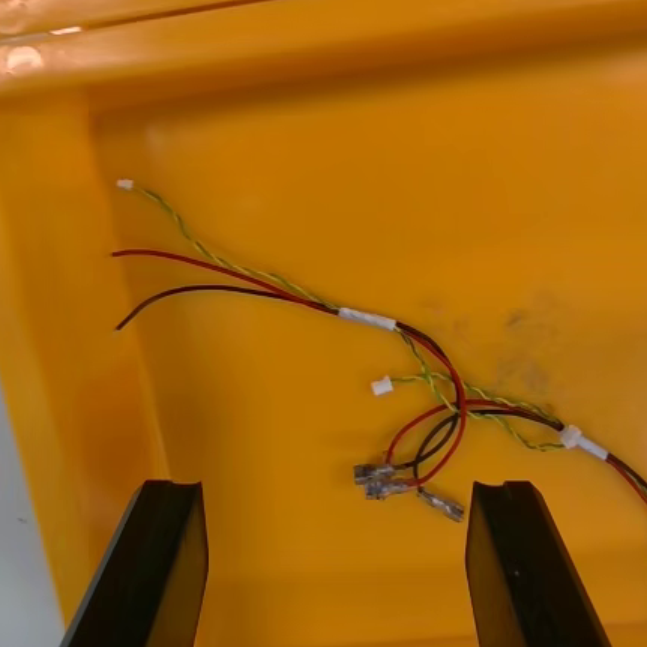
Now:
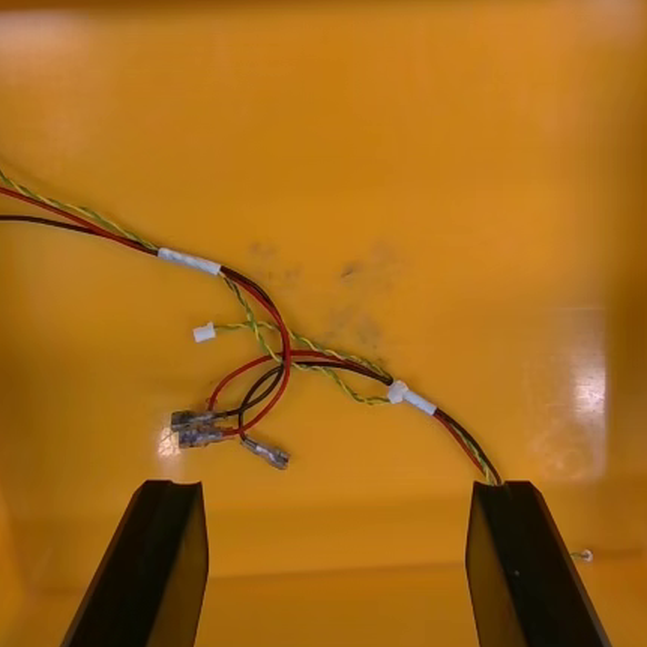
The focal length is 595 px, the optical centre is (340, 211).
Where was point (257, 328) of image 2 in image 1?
[431, 379]
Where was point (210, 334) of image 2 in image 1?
[388, 387]
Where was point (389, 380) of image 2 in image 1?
[560, 426]
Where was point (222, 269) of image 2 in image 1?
[397, 324]
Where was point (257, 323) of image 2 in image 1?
[431, 374]
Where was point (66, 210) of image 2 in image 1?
[258, 278]
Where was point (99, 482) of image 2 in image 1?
[281, 540]
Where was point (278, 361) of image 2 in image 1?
[452, 410]
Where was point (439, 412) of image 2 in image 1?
[611, 456]
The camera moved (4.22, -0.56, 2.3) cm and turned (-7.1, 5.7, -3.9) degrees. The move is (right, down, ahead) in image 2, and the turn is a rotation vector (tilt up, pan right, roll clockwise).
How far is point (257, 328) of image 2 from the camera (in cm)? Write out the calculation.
In image 1: (431, 379)
Lens distortion: small
Without the rotation = (431, 379) rotated by (7.1, -5.7, 3.9) degrees = (361, 304)
Parallax in x = 361 - 257 = 104 px
Pixels from centre = 361 - 340 = 21 px
Depth = (focal length * move right - pixels from centre * move ahead) / parallax = (595 * 4.22 - 21 * 2.3) / 104 = (2510.9 - 48.3) / 104 = 2462.6 / 104 = 23.7 cm
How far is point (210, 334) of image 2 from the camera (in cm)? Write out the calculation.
In image 1: (388, 387)
Lens distortion: small
Without the rotation = (388, 387) rotated by (7.1, -5.7, 3.9) degrees = (319, 310)
Parallax in x = 319 - 210 = 109 px
Pixels from centre = 319 - 340 = -21 px
Depth = (focal length * move right - pixels from centre * move ahead) / parallax = (595 * 4.22 - (-21) * 2.3) / 109 = (2510.9 - (-48.3)) / 109 = 2559.2 / 109 = 23.5 cm
